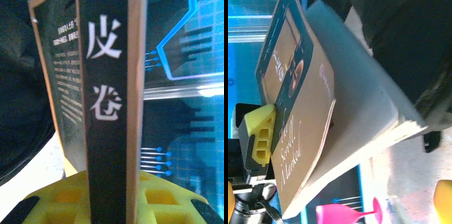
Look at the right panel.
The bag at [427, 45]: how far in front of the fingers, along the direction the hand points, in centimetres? 16.3 centimeters
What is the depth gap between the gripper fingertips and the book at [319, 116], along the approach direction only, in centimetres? 5.3 centimeters
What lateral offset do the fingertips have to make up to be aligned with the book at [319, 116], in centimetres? left: 0.9 centimeters
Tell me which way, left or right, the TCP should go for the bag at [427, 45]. right
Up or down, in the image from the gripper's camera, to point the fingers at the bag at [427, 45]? up
